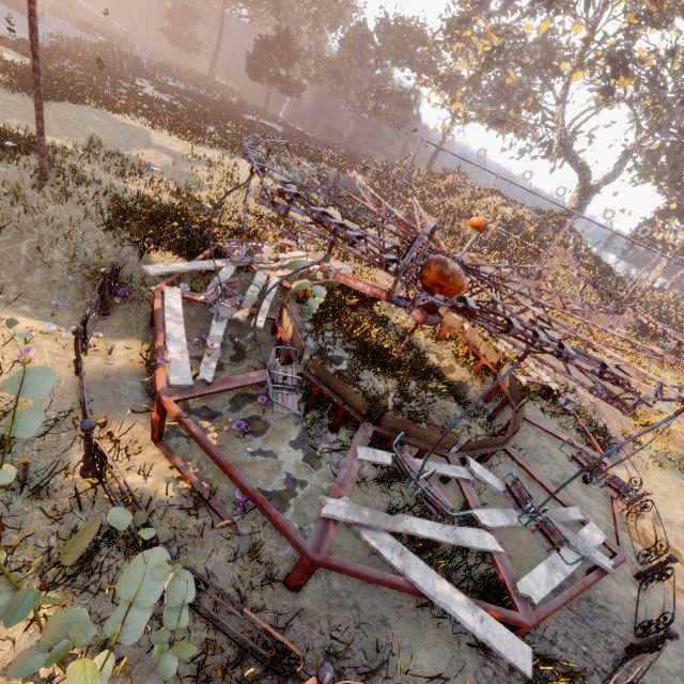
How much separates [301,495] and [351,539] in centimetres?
105

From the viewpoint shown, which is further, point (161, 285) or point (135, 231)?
point (135, 231)

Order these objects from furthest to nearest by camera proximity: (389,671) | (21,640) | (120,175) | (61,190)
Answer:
(120,175) → (61,190) → (389,671) → (21,640)

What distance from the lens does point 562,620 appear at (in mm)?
5828

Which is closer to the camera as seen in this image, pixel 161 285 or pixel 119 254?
pixel 161 285

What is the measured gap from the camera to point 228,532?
4.95 metres

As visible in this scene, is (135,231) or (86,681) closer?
(86,681)

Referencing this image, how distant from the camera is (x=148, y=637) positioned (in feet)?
13.1

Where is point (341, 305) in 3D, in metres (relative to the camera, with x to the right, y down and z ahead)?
(-0.02, -1.24, 11.49)

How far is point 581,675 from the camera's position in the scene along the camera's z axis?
5004 millimetres

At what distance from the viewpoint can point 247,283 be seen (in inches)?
395

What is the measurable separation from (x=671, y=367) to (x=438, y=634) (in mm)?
29824

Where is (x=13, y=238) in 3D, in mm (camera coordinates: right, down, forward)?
(-7327, -2299, 7625)

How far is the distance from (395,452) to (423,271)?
99.4 inches

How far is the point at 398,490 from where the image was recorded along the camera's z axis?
708 cm

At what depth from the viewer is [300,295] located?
10258mm

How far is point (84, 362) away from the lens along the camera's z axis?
6.32 meters

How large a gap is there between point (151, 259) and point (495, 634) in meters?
9.96

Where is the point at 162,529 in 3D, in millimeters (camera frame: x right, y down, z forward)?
(-2525, 2646, 4824)

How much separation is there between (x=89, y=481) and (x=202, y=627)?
2.42 metres

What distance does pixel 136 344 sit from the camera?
7.47 meters

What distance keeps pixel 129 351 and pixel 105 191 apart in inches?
225

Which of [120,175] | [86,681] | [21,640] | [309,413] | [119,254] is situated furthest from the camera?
[120,175]
